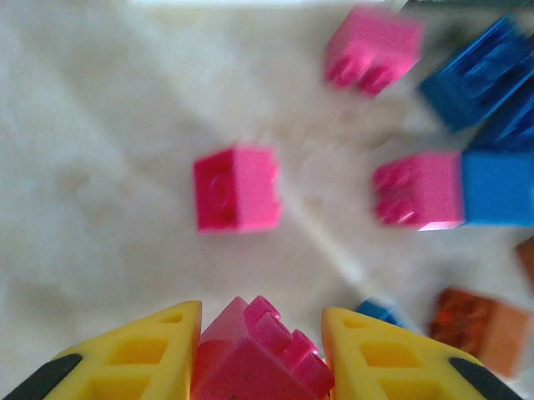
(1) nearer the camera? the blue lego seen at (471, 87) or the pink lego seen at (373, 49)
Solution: the pink lego
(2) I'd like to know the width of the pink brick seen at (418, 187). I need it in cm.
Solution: 3.6 centimetres
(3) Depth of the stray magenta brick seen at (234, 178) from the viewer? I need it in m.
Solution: 0.120 metres
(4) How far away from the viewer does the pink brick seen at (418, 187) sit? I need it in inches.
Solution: 5.4 inches
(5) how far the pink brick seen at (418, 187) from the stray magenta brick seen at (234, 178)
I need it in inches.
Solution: 3.1 inches
